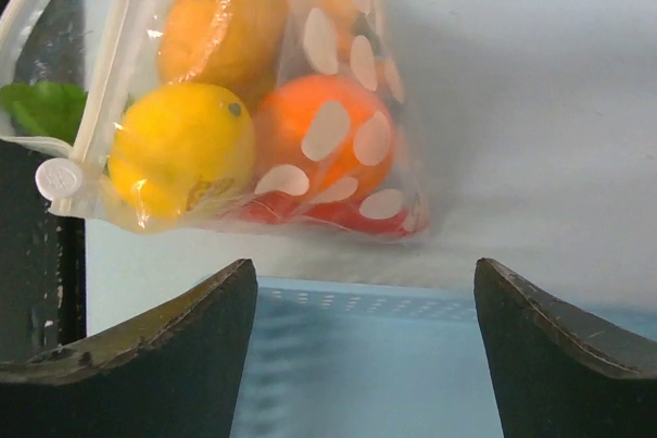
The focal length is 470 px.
- Width of the yellow lemon located at column 181, row 152 please. Measure in millimeters.
- The real-world width of the yellow lemon located at column 181, row 152 is close to 58 mm.
- Identify the one closer to the camera: the orange ball located at column 323, row 120 or the yellow lemon located at column 181, row 152.
- The orange ball located at column 323, row 120 and the yellow lemon located at column 181, row 152 differ in depth, and the closer of them is the yellow lemon.
